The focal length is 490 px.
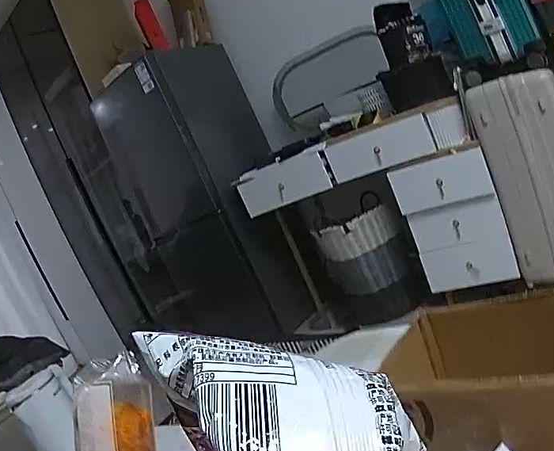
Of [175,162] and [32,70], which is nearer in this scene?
[175,162]

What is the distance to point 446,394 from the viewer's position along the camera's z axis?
333 mm

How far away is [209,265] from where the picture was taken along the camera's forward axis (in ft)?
8.268

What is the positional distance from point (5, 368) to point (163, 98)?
1.424 meters

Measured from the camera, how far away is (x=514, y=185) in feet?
5.175

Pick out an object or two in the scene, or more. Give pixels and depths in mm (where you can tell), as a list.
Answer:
- fridge (168, 166): 2459 mm
- open cardboard box (524, 380)
- white drawer desk (437, 197): 1775 mm

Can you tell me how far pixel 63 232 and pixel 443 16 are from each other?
2739 mm

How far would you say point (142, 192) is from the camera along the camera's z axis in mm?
2639

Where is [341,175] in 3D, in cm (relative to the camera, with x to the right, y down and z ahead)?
(25.6, -20.8, 196.8)

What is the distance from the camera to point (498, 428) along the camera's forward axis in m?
0.314

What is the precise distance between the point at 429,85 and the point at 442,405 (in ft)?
5.240

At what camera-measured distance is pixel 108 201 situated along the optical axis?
2.853 m

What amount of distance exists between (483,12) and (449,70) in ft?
0.925

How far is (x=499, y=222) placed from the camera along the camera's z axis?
1660mm

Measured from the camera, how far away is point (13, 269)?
352.9 cm

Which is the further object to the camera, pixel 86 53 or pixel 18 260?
pixel 18 260

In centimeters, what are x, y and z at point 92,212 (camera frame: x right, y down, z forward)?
(-117.1, -13.9, 297.7)
